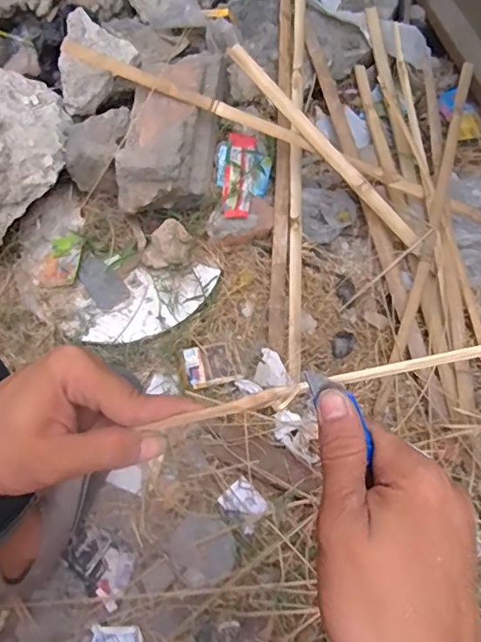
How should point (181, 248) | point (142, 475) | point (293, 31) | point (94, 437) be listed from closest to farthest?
point (94, 437)
point (142, 475)
point (181, 248)
point (293, 31)

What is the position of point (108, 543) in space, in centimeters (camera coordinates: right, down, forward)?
(-19.2, 32.0, 77.1)

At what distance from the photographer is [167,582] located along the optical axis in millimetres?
752

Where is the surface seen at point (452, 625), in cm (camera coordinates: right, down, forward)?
(9.0, 12.7, 22.8)

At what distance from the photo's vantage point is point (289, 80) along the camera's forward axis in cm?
99.1

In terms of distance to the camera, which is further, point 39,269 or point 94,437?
point 39,269

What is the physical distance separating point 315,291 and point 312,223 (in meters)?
0.139

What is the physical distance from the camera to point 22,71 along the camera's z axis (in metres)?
0.962

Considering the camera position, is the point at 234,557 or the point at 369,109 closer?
the point at 234,557

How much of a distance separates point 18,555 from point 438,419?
2.059ft

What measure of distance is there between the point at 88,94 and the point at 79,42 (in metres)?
0.104

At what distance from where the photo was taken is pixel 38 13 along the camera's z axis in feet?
3.154

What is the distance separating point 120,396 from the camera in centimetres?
29.1

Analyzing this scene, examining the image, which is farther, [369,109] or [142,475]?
[369,109]

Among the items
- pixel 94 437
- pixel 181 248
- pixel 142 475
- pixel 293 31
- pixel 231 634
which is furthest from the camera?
pixel 293 31

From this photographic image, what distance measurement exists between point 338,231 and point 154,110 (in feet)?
1.313

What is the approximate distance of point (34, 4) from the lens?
94.8 centimetres

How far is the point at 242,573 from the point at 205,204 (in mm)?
611

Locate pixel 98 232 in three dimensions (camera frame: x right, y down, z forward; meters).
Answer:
(-0.266, -0.170, 0.934)

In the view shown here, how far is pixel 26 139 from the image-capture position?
0.861 metres

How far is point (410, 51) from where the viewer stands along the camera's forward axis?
1075 millimetres

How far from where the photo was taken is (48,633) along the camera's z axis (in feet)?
2.392

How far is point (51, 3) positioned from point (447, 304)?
0.958 metres
